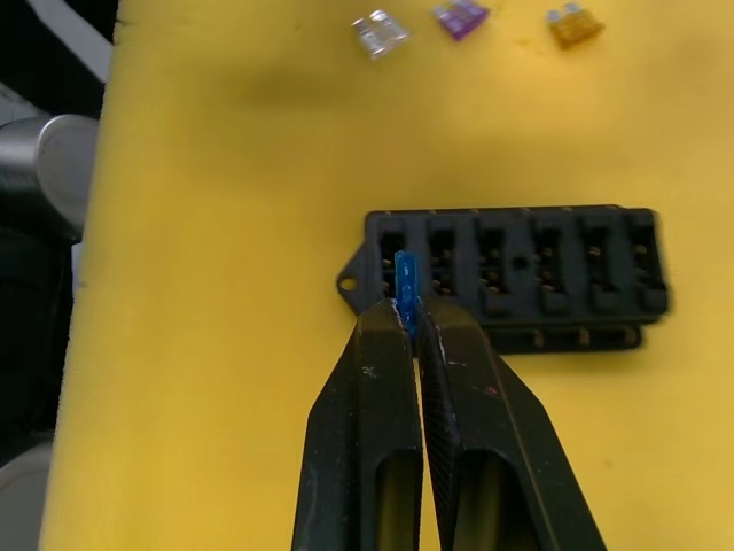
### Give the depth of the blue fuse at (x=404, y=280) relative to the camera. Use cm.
10.7 cm

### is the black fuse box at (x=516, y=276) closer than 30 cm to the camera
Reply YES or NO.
YES

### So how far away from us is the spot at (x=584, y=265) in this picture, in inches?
5.2 in

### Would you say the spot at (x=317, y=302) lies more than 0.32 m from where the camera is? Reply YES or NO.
NO

